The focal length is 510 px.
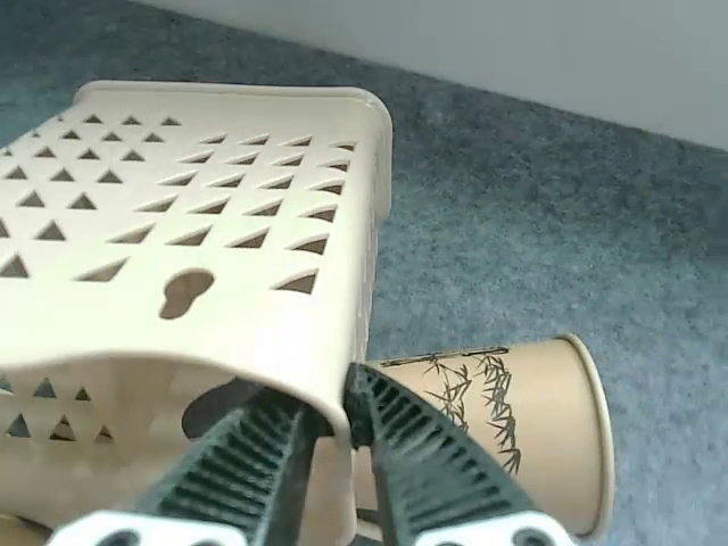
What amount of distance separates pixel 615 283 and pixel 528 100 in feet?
0.496

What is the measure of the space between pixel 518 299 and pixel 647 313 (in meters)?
0.069

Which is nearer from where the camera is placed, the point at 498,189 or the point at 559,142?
the point at 498,189

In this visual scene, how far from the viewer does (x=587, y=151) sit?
337 millimetres

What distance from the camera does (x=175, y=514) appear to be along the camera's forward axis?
78 millimetres

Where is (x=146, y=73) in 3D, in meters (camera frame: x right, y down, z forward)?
(-0.151, -0.131, 0.338)

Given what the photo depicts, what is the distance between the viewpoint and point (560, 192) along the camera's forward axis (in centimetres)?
31.5

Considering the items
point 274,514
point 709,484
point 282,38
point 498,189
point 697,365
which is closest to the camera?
point 274,514

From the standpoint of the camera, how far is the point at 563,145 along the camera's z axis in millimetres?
338

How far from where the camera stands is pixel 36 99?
0.316 m

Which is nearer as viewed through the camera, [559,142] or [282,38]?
[559,142]

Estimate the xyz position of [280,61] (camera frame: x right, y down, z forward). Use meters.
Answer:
(-0.067, -0.147, 0.357)

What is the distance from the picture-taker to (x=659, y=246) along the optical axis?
0.298 meters

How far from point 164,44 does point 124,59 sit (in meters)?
0.029

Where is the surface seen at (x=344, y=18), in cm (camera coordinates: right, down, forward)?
(-2.2, -17.2, 34.8)

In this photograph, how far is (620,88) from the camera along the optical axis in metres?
0.336

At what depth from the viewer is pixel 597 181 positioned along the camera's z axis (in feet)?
1.059

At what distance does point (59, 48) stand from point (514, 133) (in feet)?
1.016

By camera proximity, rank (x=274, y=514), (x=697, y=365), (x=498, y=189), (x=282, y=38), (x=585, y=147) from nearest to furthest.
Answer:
(x=274, y=514), (x=697, y=365), (x=498, y=189), (x=585, y=147), (x=282, y=38)

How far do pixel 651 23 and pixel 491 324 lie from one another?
203 mm

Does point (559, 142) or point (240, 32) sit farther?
point (240, 32)

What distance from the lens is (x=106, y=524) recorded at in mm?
71

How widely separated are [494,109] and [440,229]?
0.375 feet
